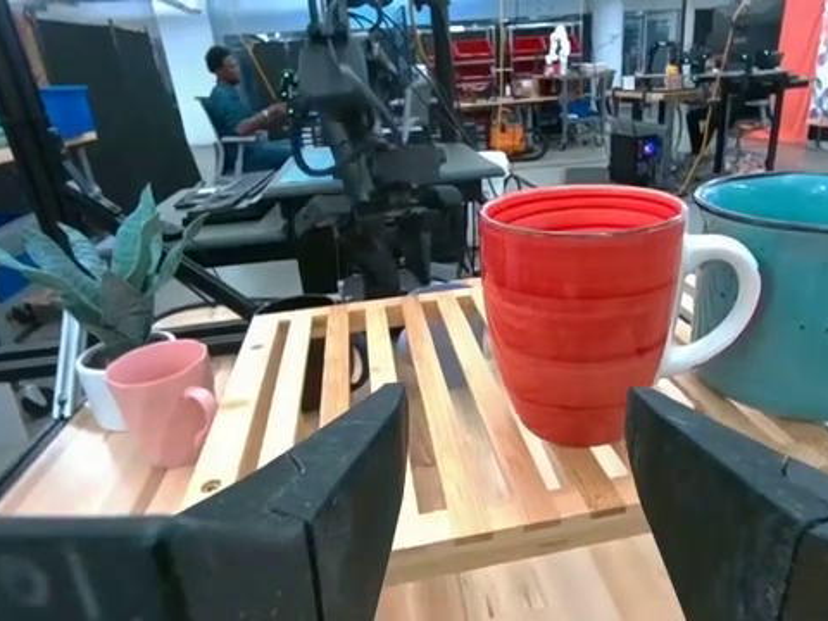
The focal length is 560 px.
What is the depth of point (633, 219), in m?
0.26
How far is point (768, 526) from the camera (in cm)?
6.3
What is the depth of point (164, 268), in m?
0.69
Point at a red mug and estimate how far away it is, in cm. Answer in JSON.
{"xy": [580, 311], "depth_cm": 22.1}
